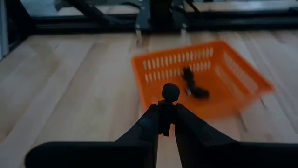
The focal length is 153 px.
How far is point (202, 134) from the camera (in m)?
0.064
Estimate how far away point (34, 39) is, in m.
0.396
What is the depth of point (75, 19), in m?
0.415
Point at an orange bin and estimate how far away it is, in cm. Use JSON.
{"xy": [204, 79], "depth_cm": 25.7}
